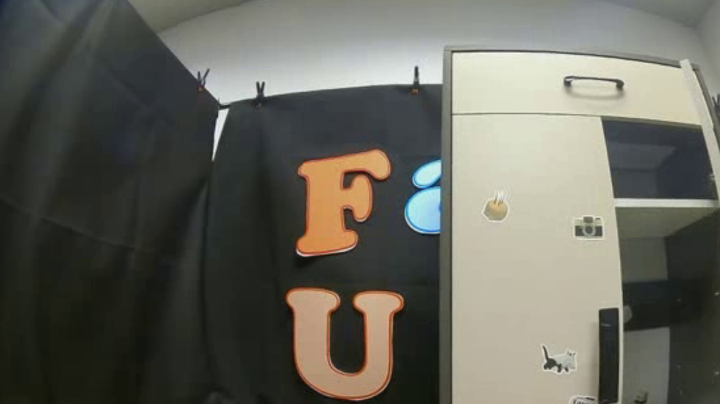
The surface at [128, 383] or the pale double-door shoe cabinet at [517, 280], farther from camera? Format: JSON
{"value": "surface at [128, 383]"}
the depth at the black vertical handle at [608, 356]? Give it in millimeters. Format: JSON
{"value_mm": 454}
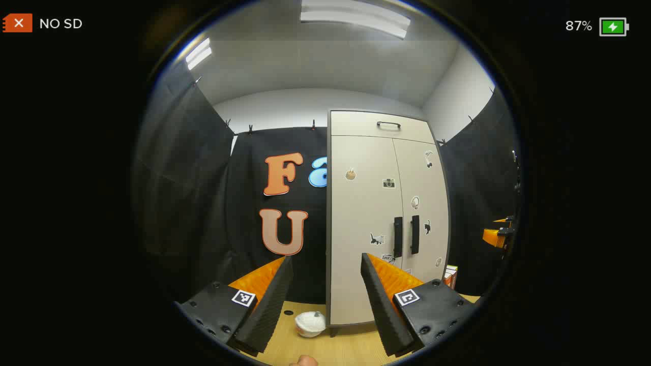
The cream shoe cabinet at [366, 213] or the surface at [236, 249], farther from camera? Format: JSON
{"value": "surface at [236, 249]"}
the depth at the surface at [235, 95]? Give it in millimeters. Format: JSON
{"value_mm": 2291}
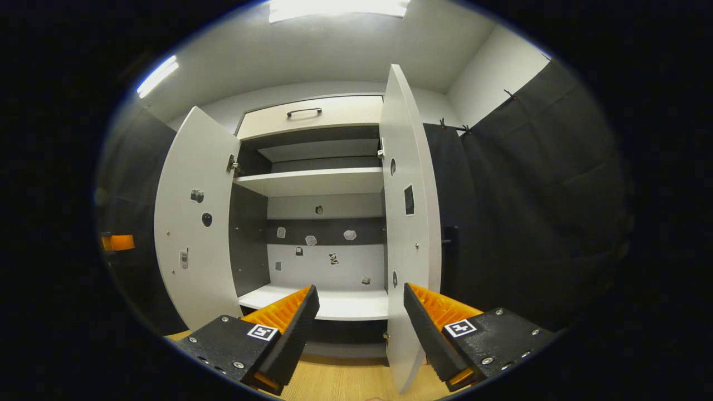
The surface at [381, 151] or the surface at [296, 161], farther from camera? Format: JSON
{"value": "surface at [296, 161]"}
the depth at the surface at [244, 269]? Give it in millimeters. Format: JSON
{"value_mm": 362}
